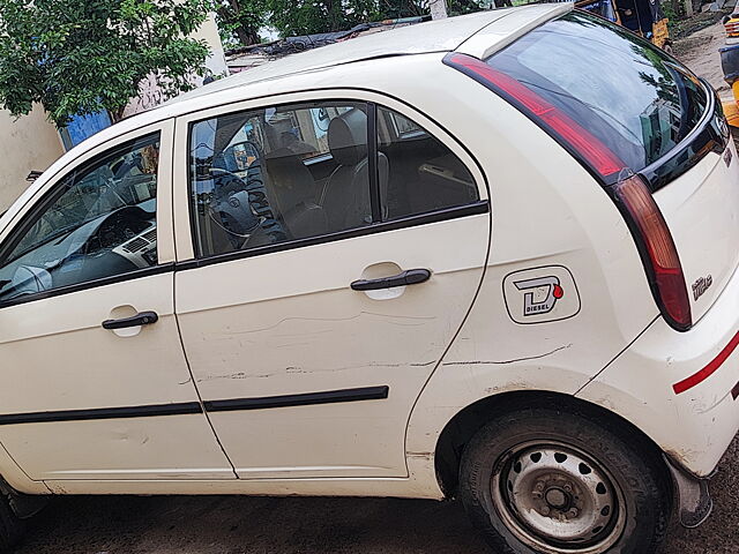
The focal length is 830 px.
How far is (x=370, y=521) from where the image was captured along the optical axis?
11.1ft

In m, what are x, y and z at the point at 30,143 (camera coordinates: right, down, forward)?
(-3.87, -1.52, 9.45)

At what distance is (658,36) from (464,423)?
1704 cm

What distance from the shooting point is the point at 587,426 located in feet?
8.08

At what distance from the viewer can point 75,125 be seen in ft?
32.7

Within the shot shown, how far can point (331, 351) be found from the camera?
2666mm

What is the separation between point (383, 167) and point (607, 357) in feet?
2.94

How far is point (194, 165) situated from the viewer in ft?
9.57

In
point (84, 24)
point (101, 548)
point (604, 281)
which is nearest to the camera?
point (604, 281)

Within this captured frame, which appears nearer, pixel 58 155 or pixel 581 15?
pixel 581 15

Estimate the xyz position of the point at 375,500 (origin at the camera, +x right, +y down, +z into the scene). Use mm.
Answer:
(27, 952, 3523)

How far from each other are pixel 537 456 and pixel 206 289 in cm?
122

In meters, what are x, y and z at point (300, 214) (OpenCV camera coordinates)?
(-0.23, -0.21, 2.76)

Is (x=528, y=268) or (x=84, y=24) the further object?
(x=84, y=24)

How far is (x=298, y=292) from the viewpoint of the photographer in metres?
2.64

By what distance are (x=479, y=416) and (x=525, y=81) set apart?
3.46 ft

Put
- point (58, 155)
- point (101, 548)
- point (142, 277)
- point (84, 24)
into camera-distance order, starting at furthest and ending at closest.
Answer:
point (58, 155) > point (84, 24) > point (101, 548) > point (142, 277)

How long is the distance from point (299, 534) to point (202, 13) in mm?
6530

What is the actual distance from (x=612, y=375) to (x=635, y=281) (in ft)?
0.90

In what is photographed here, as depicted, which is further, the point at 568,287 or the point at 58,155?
the point at 58,155

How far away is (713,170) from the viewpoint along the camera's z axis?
8.62 feet

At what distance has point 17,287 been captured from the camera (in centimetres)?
329

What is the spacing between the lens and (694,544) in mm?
2803
